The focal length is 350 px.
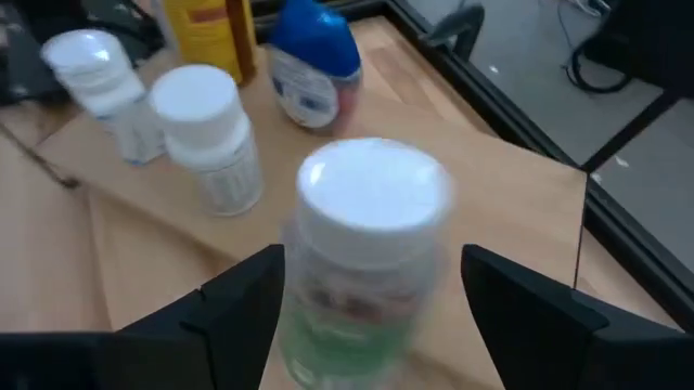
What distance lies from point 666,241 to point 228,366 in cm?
177.8

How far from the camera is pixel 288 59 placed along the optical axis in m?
0.243

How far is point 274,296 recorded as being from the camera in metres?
0.093

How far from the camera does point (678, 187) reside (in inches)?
57.83

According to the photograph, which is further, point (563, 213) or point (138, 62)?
point (138, 62)

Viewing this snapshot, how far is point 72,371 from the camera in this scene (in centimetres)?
3.6

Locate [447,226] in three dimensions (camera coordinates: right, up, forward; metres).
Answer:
(0.076, -0.022, 0.260)

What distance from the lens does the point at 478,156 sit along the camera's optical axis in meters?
0.298

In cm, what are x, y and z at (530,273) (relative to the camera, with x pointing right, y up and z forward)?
(4.5, -1.8, 8.4)

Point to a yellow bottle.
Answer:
(211, 39)

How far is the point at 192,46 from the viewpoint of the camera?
26.8cm

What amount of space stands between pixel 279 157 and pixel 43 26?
26.3 centimetres

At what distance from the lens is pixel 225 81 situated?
192mm

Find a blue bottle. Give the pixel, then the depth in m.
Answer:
[312, 65], 0.238 m

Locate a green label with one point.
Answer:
[343, 340]

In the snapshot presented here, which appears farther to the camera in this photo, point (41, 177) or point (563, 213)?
point (41, 177)

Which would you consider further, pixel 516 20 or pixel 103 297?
pixel 516 20

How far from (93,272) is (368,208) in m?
0.259

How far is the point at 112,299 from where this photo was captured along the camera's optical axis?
0.259 meters

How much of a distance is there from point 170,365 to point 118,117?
0.772 ft
